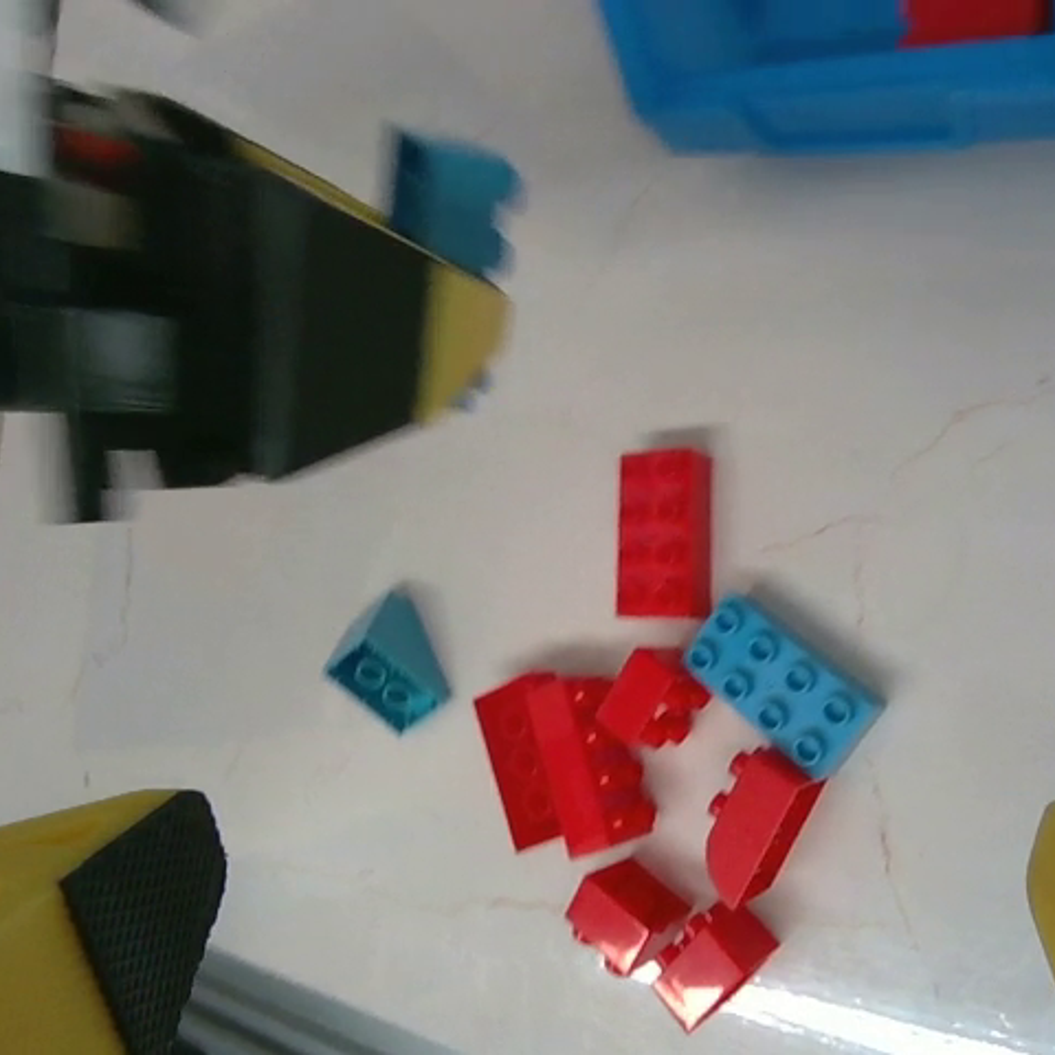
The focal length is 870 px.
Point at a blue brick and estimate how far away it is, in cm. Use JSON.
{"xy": [812, 708], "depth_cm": 28.3}
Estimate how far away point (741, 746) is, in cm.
31.4
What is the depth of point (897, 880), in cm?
28.1
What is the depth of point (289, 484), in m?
0.467
